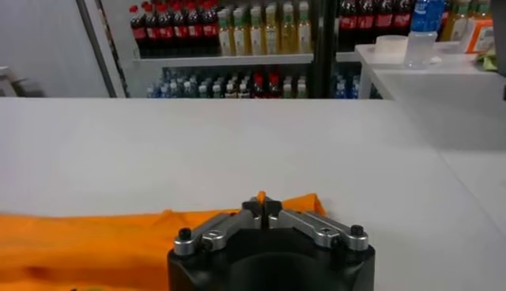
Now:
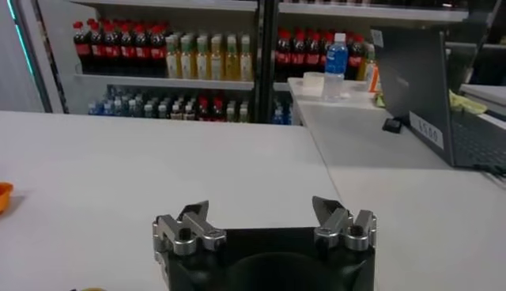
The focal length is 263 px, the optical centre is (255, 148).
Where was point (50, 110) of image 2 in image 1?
[115, 96]
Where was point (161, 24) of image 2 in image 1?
[212, 0]
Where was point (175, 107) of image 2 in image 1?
[229, 87]
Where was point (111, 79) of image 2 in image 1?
[167, 61]
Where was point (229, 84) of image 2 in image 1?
[286, 58]
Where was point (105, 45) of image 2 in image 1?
[159, 27]
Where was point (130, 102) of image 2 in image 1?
[185, 84]
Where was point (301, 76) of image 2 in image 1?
[372, 42]
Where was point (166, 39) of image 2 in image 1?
[218, 14]
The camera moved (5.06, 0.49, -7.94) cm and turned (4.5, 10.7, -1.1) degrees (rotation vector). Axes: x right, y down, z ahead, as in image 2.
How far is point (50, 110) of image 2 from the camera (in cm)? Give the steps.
In image 1: (115, 96)
Lens distortion: small
Without the rotation = (115, 96) rotated by (-4.5, -10.7, 1.1) degrees = (48, 108)
Shift in x = 48 - 50 = -2 px, too small to triangulate
Estimated depth ≈ 195.7 cm
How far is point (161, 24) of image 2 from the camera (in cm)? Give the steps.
In image 1: (212, 0)
Lens distortion: small
Without the rotation = (212, 0) rotated by (-4.5, -10.7, 1.1) degrees = (165, 19)
Shift in y = 19 - 24 = -5 px, too small to triangulate
Estimated depth ≈ 128.6 cm
